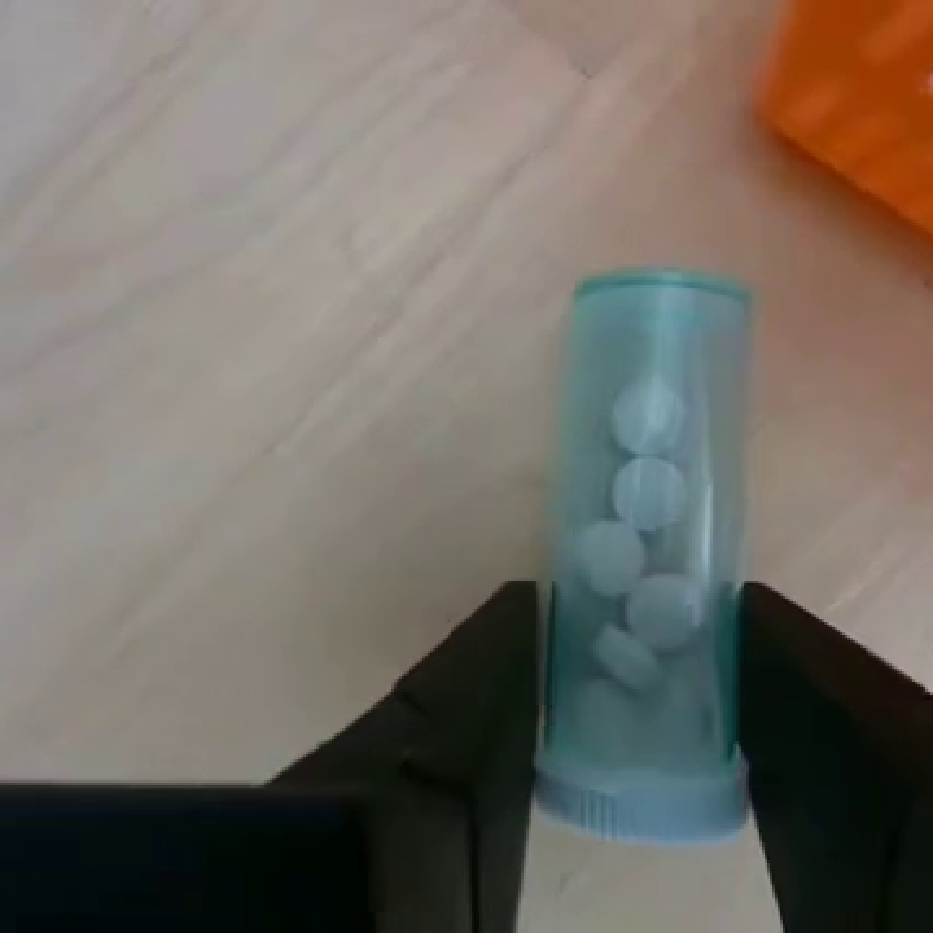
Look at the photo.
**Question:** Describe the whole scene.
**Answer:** A black gripper is holding a see-through teal vial with several white tablets inside and a ridged cap at its lower end. Beneath it is a pale surface with a wood-like grain, and part of an orange object shows in the top right corner.

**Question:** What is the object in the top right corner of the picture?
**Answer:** It is a bright orange object, only partly in view, and it's not clear exactly what it is.

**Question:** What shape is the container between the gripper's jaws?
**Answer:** It is shaped like a cylinder.

**Question:** Can the hand, opened 5cm, get around the small translucent teal pill vial at column 651, row 467?
**Answer:** Yes

**Question:** What is the longest measurement of the small translucent teal pill vial at column 651, row 467? Report lengths in cm.
**Answer:** Around 6.7cm

